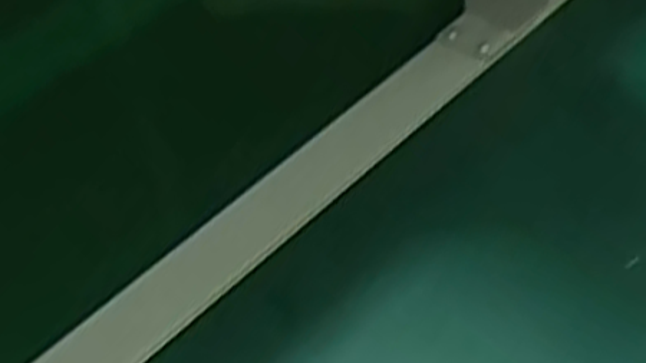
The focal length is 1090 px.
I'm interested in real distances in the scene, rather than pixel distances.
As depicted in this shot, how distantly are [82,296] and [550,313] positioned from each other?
0.715 metres

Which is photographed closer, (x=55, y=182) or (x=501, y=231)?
(x=501, y=231)

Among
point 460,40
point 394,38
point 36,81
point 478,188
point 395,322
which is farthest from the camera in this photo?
point 36,81

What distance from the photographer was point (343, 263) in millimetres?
550

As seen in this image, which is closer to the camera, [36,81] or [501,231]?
[501,231]

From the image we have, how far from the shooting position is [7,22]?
1.003 meters

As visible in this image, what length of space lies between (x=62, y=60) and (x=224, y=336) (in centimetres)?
59.2

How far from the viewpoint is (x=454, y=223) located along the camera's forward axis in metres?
0.560

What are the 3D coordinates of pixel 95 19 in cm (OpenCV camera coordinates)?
(-21.0, -15.1, 103.5)

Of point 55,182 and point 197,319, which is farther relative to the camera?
point 55,182

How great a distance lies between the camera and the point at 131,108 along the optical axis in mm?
1098

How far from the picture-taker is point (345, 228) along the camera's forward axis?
56.2 cm

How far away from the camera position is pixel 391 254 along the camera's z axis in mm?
552

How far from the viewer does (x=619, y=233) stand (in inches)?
21.16

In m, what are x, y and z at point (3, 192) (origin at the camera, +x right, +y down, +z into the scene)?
(-0.305, 0.010, 1.086)

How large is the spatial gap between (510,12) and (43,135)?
574mm

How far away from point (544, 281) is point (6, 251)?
714mm

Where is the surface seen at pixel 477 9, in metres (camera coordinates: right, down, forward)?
(0.096, -0.107, 0.667)

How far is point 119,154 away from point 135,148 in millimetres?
17

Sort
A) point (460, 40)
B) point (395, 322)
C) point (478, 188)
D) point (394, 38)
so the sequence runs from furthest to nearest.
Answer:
point (394, 38), point (460, 40), point (478, 188), point (395, 322)

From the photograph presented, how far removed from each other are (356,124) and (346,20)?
20.7 centimetres

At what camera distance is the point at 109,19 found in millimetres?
1039

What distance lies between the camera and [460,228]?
21.95 inches
